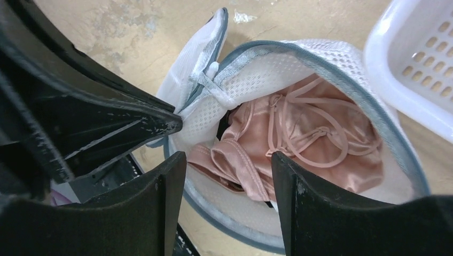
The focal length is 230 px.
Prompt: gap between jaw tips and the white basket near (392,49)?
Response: Around 13.3 cm

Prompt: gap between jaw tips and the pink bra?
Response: Around 9.7 cm

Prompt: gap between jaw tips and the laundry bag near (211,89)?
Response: Around 5.1 cm

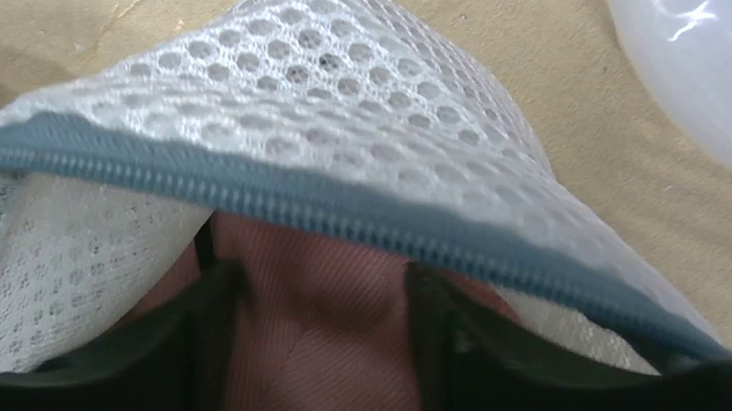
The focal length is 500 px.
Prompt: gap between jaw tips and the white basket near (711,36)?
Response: Around 11.1 cm

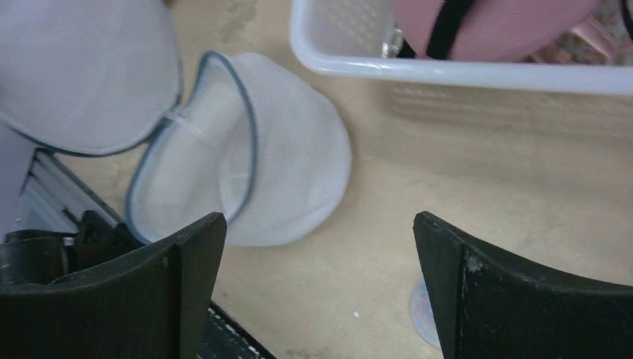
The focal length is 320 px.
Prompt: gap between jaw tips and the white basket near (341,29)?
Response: Around 18.0 cm

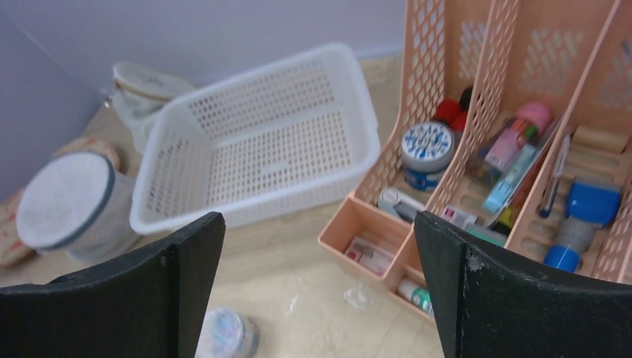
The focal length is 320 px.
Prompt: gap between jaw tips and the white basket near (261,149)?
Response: Around 44.0 cm

